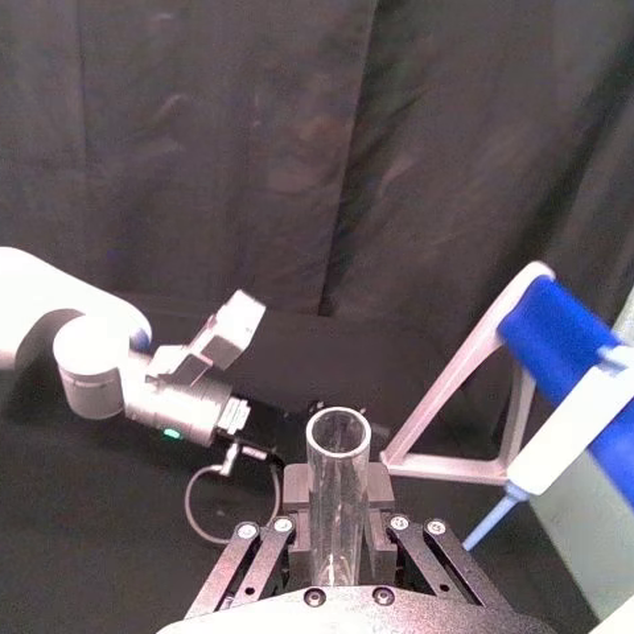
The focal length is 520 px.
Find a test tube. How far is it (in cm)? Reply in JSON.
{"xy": [337, 429], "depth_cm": 16.3}
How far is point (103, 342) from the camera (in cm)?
43.3
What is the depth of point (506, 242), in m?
0.833
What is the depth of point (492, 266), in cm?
85.1
